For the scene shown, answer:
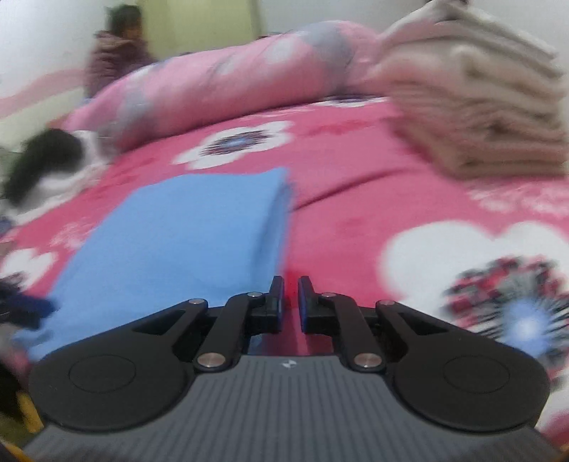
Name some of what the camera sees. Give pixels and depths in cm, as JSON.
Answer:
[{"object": "person", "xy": [117, 46], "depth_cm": 80.6}]

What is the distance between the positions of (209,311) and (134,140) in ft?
2.825

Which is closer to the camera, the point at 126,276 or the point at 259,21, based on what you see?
the point at 126,276

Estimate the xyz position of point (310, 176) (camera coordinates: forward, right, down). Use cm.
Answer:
(34.4, 2.8, -5.8)

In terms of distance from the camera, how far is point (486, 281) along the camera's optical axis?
0.475 ft

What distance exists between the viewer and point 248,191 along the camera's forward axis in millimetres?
276

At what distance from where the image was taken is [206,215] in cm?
25.0

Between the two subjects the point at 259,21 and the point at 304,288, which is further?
the point at 259,21

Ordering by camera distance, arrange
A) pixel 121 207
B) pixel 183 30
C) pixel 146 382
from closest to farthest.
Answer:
pixel 146 382 < pixel 121 207 < pixel 183 30

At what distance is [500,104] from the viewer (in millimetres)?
210

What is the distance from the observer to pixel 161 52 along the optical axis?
6.149 feet

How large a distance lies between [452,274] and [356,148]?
30.8cm

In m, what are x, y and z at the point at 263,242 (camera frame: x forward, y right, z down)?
(0.209, -0.021, 0.017)

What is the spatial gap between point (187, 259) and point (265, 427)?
179 millimetres

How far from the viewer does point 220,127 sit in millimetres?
697

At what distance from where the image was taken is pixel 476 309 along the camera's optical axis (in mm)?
129

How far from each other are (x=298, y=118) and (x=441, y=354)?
0.647 m

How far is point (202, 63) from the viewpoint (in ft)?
2.267
